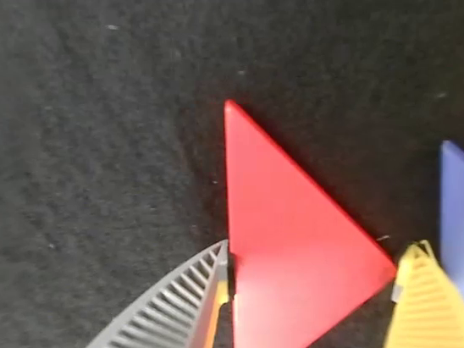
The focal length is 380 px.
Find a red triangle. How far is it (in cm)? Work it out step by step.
Position in the image: (309, 266)
Endpoints: (230, 249), (375, 243)
Size in the image = sqrt((375 - 230)**2 + (249 - 243)**2) = 145 px
Real size ~ 4.2 cm
Distance from the camera = focal length * real size / size in the image = 380 * 4.2 / 145 = 11.0 cm
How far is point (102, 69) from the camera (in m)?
0.10
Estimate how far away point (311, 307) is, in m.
0.12
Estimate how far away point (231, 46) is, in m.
0.09
